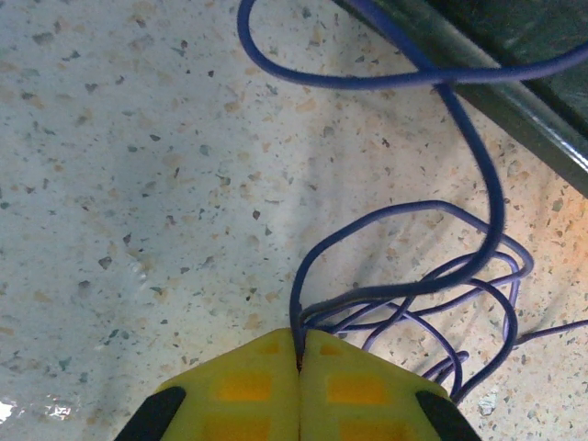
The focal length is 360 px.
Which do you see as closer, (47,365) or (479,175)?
(47,365)

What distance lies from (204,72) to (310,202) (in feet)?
0.134

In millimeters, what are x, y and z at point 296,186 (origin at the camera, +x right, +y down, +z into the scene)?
(1, -9, 93)

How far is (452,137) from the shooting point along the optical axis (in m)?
0.105

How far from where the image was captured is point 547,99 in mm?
71

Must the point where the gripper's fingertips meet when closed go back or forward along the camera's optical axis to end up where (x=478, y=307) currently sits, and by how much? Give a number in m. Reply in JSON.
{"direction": "forward", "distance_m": 0.022}

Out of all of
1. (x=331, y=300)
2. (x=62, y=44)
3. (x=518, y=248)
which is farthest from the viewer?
(x=518, y=248)

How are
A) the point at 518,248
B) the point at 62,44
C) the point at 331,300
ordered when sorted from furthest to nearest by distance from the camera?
the point at 518,248
the point at 331,300
the point at 62,44

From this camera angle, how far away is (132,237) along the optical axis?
0.271 feet

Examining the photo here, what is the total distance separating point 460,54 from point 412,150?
0.037 metres

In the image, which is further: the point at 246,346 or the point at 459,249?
the point at 459,249

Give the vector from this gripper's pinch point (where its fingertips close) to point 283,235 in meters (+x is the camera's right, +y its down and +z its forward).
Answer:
(-0.004, -0.030, 0.000)

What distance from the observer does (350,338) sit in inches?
4.04

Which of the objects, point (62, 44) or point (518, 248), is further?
point (518, 248)

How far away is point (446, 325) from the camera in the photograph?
0.112 m

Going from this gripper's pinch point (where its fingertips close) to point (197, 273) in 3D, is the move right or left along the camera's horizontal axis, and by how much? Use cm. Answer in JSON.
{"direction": "left", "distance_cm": 2.5}

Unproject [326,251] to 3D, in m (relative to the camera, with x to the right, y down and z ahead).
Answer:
(0.009, 0.008, 0.097)

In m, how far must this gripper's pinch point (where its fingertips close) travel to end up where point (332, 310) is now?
0.014

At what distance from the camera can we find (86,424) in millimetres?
84

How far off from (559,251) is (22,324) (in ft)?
0.520

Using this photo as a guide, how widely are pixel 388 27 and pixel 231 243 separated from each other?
58mm

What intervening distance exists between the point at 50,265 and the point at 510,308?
0.130 metres

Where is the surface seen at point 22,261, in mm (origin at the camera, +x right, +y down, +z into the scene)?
(-59, 9, 77)

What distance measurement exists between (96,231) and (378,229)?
72 millimetres

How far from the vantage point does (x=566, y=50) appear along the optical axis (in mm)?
65

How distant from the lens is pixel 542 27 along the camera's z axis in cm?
6.3

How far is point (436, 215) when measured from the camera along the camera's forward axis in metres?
0.106
